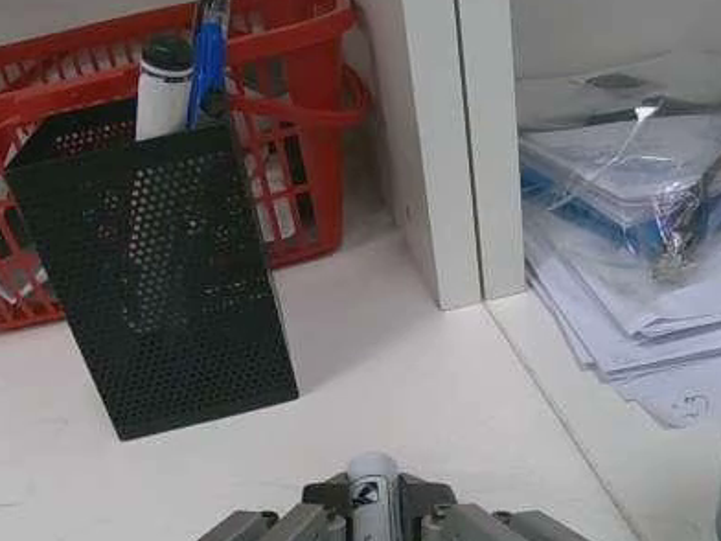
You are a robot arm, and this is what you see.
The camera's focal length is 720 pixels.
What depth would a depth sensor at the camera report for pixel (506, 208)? About 297 mm.
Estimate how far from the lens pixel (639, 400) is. About 242 mm.
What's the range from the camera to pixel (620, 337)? About 263 mm.
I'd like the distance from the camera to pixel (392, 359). About 289 mm.
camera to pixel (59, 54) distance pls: About 452 mm.
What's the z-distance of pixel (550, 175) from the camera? About 322 mm.
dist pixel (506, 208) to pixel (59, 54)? About 310 mm.
